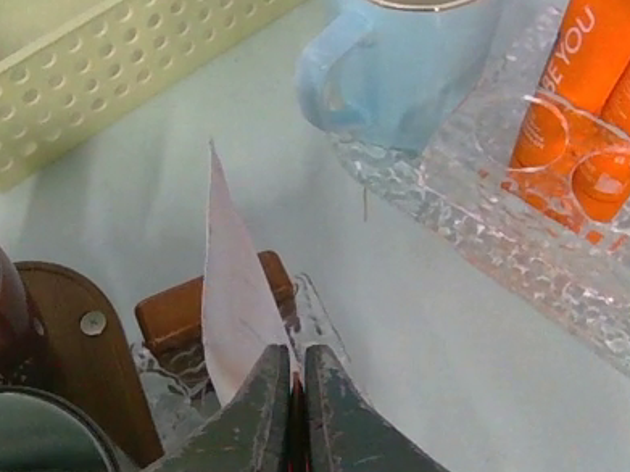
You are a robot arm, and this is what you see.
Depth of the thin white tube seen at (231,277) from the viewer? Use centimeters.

16.9cm

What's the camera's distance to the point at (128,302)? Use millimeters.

344mm

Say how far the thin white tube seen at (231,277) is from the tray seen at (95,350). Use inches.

6.2in

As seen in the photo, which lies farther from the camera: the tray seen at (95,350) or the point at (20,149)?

the point at (20,149)

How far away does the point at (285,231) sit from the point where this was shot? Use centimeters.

36.1cm

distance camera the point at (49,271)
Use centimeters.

32.1cm

